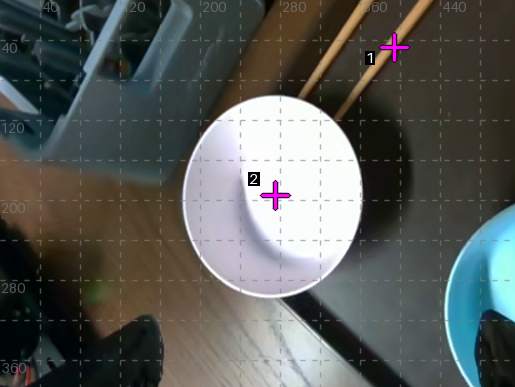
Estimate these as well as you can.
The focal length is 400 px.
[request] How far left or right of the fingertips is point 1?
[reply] Right: 2.1 inches.
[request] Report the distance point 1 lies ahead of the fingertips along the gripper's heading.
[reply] 8.1 inches.
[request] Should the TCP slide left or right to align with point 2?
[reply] Left.
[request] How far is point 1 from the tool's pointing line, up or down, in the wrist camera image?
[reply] Up: 2.2 inches.
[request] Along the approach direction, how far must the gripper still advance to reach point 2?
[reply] 7.4 inches.
